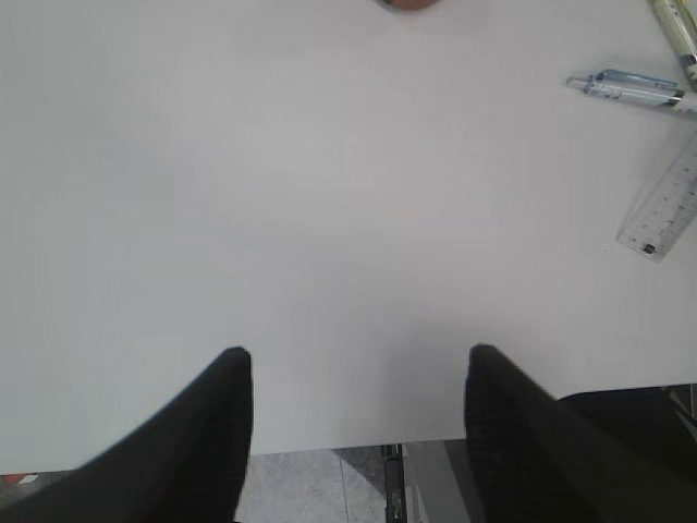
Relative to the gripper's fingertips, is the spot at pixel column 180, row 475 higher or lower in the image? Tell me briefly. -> The spot at pixel column 180, row 475 is lower in the image.
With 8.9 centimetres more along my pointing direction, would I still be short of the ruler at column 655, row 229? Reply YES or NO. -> YES
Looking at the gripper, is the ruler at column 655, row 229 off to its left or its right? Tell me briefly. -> Right, as far as I can tell.
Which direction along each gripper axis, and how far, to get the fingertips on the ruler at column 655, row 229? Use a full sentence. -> It's 18.5 centimetres to the right, 3.9 centimetres down and 21.4 centimetres forward in the gripper's frame.
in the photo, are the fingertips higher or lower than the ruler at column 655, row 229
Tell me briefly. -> In the photo, the fingertips appear lower than the ruler at column 655, row 229.
